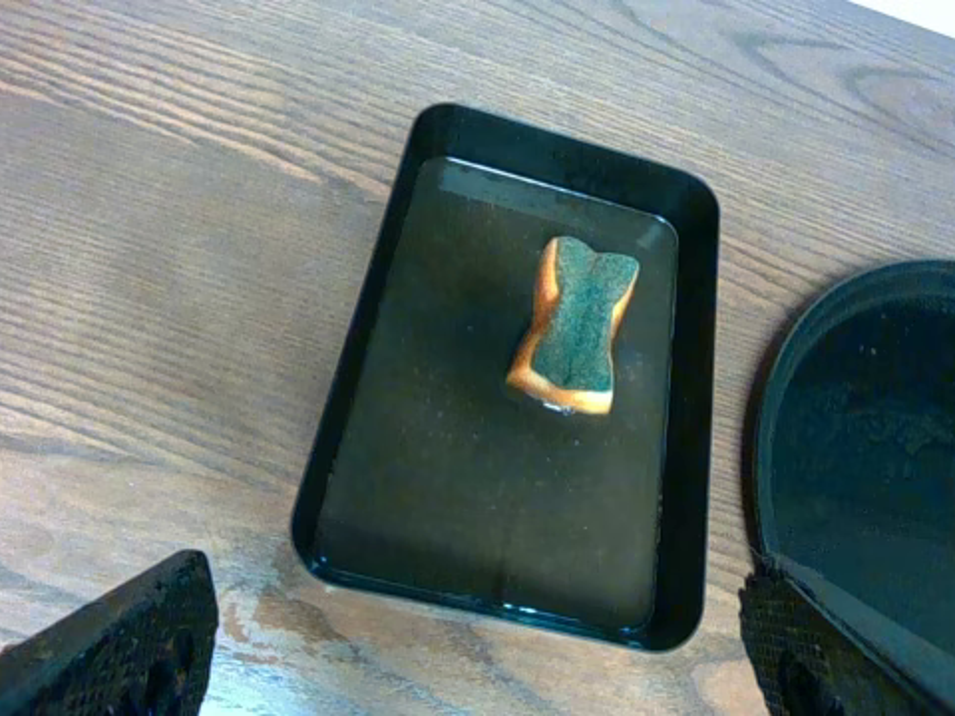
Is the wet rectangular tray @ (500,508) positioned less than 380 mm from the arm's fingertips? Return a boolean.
true
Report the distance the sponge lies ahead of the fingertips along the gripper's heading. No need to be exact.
Looks like 225 mm.
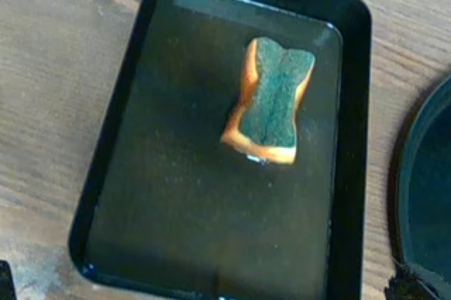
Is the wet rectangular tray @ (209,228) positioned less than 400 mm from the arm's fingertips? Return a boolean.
true
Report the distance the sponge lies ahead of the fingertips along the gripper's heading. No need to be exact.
Looks like 225 mm.
